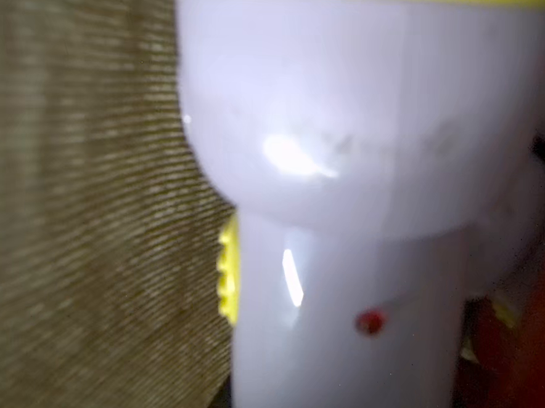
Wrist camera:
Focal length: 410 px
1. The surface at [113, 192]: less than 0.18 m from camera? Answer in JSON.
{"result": true}
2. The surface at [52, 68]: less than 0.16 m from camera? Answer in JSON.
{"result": true}
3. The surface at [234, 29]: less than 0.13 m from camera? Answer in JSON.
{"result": true}
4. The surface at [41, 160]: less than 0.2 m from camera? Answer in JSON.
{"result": true}
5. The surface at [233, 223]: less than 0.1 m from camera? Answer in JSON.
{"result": true}
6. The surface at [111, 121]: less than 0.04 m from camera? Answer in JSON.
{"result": false}
